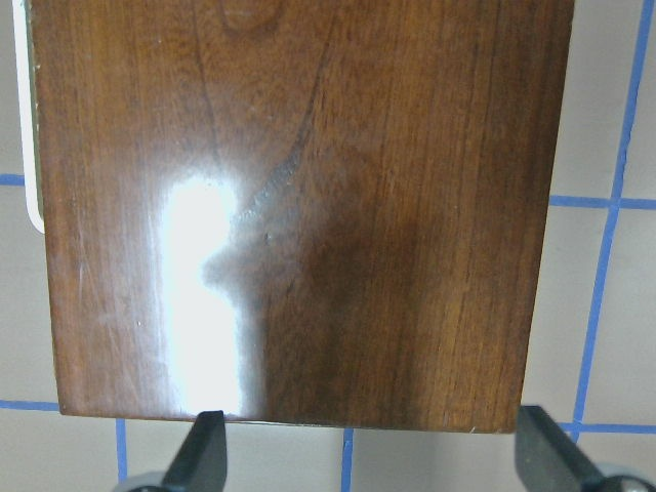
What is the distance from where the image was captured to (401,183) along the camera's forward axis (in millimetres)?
240

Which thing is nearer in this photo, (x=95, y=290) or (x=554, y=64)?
(x=554, y=64)

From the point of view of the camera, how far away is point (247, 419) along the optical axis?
0.267 meters

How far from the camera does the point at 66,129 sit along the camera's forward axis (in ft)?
0.767

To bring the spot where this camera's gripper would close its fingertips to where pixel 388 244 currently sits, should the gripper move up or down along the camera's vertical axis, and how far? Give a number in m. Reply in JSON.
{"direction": "up", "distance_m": 0.059}

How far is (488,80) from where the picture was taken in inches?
9.04

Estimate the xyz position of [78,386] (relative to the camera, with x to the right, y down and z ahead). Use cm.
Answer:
(-13.9, 7.7, 26.2)

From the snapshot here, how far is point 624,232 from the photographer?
46.4cm

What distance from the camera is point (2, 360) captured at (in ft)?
1.602

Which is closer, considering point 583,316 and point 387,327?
point 387,327

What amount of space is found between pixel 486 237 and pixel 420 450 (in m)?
0.343

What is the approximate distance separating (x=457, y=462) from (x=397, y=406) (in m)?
0.300

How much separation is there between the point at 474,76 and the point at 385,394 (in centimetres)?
17.2

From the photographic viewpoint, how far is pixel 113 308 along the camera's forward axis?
253mm

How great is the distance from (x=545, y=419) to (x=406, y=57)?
170 mm

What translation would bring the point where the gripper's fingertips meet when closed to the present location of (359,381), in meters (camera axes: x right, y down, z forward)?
(0.003, 0.016, 0.102)

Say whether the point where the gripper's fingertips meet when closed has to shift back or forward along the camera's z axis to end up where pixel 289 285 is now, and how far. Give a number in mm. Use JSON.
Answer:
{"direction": "forward", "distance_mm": 90}

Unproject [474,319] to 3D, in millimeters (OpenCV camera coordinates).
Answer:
(76, 38, 254)

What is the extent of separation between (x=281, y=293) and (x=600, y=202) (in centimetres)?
35.8

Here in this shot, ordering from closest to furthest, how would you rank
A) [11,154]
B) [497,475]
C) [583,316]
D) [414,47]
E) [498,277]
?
1. [414,47]
2. [498,277]
3. [11,154]
4. [583,316]
5. [497,475]

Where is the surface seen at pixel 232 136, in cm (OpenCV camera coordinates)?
(-4.9, -5.5, 23.5)

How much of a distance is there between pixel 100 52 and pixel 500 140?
0.651 feet

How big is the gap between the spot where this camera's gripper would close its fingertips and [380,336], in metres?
0.098

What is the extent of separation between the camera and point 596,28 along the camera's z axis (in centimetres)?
42.4

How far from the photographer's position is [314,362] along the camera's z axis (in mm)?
259

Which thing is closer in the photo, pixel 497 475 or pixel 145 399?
pixel 145 399

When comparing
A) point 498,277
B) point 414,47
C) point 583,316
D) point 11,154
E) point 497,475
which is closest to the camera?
point 414,47
